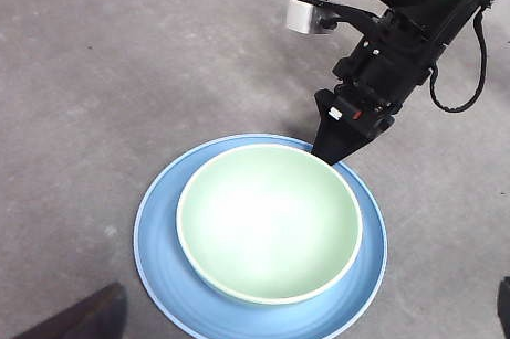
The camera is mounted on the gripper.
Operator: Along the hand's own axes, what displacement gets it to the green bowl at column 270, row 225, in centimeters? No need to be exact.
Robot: 4 cm to the left, then 12 cm down, then 27 cm forward
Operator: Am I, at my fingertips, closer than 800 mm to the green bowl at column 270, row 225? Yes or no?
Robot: yes
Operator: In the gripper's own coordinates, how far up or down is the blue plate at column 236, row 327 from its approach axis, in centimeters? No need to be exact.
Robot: 16 cm down
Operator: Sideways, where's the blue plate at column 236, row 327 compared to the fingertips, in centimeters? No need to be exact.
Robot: 6 cm to the left
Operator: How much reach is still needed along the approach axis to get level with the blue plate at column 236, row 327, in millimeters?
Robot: 196 mm
